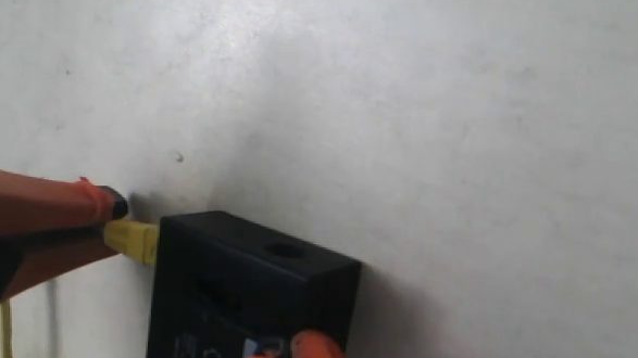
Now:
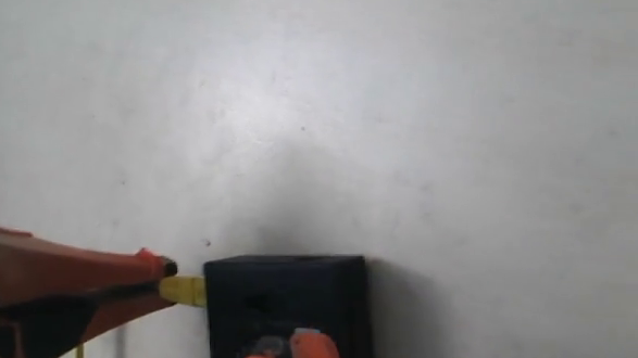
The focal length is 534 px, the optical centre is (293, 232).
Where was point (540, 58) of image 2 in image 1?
out of view
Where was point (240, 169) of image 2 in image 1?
[229, 53]
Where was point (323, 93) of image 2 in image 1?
out of view
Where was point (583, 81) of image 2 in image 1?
out of view
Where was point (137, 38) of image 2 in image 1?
out of view
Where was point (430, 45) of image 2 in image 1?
out of view
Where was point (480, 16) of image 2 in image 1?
out of view
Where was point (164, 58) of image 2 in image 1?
out of view
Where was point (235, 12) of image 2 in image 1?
out of view
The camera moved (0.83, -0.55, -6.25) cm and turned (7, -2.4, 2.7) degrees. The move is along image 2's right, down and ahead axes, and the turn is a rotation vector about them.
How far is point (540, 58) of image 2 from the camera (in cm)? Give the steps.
Same point in image 1: out of view, so can't triangulate
Depth ~ 14.6 cm
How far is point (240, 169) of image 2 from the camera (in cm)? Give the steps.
Same point in image 1: (229, 53)
Lens distortion: small
Without the rotation = (229, 53) rotated by (-7, 2.4, -2.7) degrees = (247, 126)
Disparity in y = 126 - 169 = -43 px
Pixels from centre = 126 - 232 = -106 px
Depth = (focal length * move down - pixels from centre * move ahead) / disparity = (534 * (-0.55) - (-106) * (-6.25)) / (-43) = (-293.7 - 662.5) / (-43) = -956.2 / (-43) = 22.2 cm
